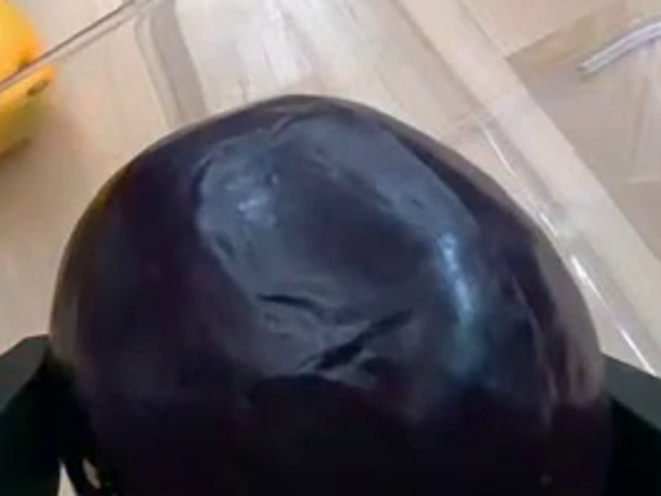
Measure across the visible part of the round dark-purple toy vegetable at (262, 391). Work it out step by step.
Real size: about 5.5 cm
Edge pixels: (73, 391), (607, 391)
Size in pixels = 607 - 73 = 534 px
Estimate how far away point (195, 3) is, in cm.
27.9
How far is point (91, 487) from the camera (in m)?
0.087
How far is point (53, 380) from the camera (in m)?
0.093
